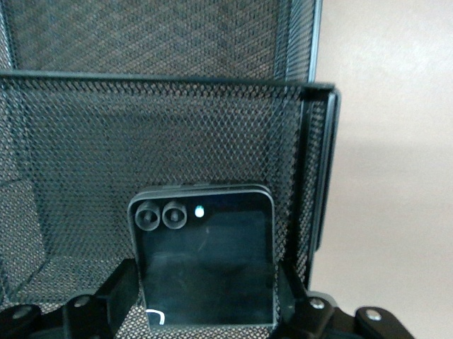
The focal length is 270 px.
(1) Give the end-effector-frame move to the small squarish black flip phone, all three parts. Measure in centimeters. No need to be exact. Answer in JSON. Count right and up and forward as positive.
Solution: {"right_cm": 0, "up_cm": 1, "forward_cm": -2}
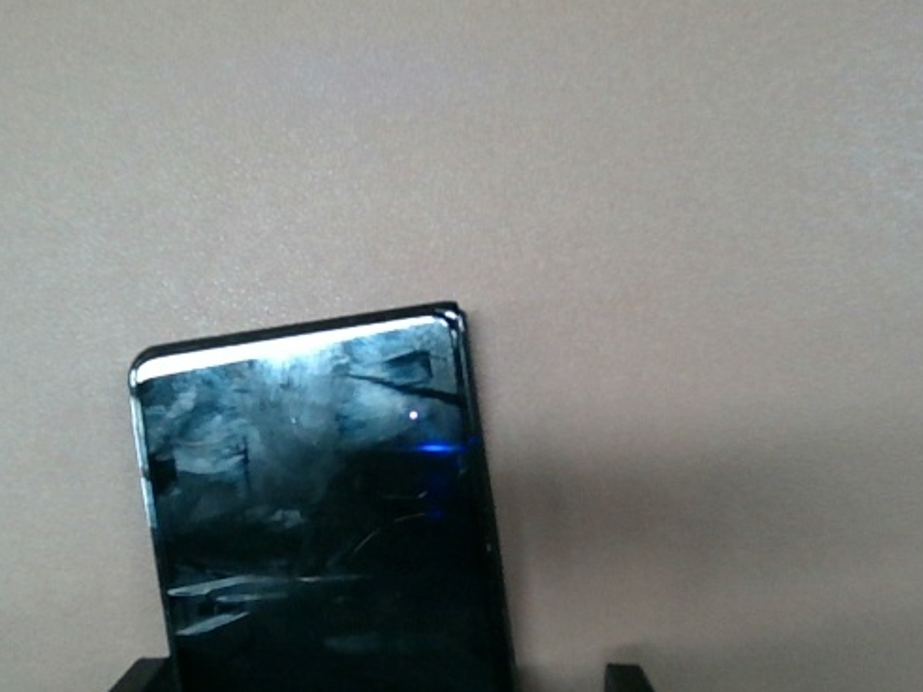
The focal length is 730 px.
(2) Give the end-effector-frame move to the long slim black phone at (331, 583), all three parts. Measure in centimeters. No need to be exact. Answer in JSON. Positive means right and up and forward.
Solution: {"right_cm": -1, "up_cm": 3, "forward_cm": -1}
